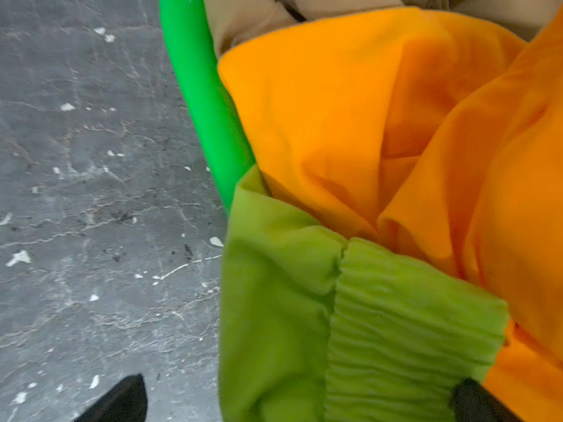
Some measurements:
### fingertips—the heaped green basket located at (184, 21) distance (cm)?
13.5 centimetres

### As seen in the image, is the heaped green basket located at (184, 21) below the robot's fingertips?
no

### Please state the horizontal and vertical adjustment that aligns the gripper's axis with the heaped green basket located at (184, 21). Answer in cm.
left by 4.5 centimetres, up by 9.4 centimetres

